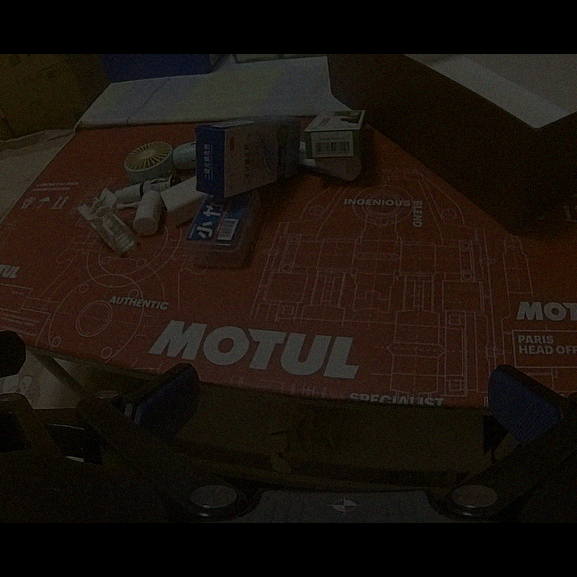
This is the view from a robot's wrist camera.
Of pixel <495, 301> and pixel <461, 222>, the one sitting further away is pixel <461, 222>.
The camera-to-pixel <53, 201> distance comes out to 21.3 in.
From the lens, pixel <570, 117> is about 11.2 in away.
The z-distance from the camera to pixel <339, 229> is 16.3 in.
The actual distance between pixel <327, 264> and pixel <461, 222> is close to 5.3 in.
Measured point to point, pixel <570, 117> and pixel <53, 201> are 23.9 in apart.
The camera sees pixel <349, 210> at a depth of 16.9 in.
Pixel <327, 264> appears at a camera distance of 15.4 in.
